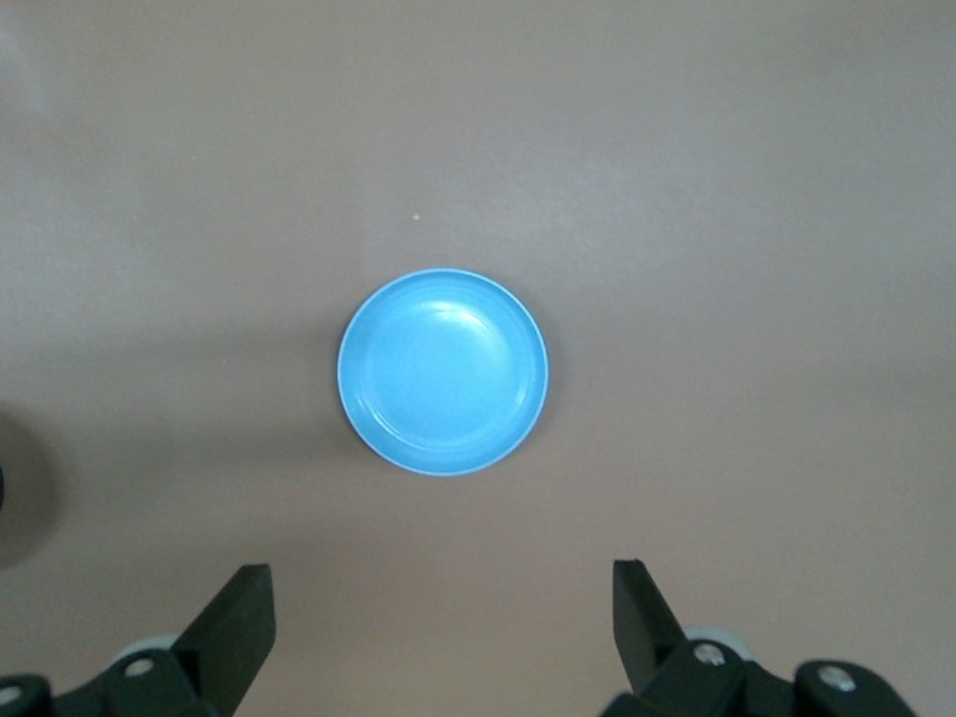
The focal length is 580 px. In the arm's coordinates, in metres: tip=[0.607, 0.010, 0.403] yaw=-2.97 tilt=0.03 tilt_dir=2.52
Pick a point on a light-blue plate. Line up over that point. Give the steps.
Light-blue plate: pixel (442, 357)
Where the gripper would land: (457, 364)
Gap right in the image ~ -0.014 m
Gap up in the image ~ 0.007 m
Image right, in the arm's axes = (cos(yaw), sin(yaw)) = (cos(-2.97), sin(-2.97)) = (-0.985, -0.171)
Image up, in the arm's axes = (-sin(yaw), cos(yaw)) = (0.171, -0.985)
Move = gap right * image right + gap up * image up = -0.014 * (-0.985, -0.171) + 0.007 * (0.171, -0.985) = (0.015, -0.005) m
Goal = tip + move = (0.607, 0.010) + (0.015, -0.005) = (0.622, 0.005) m
Distance to move = sqrt(0.015**2 + (-0.005)**2) = 0.016 m
Lined up before moving (within 0.02 m)? 0.016 < 0.02, so yes
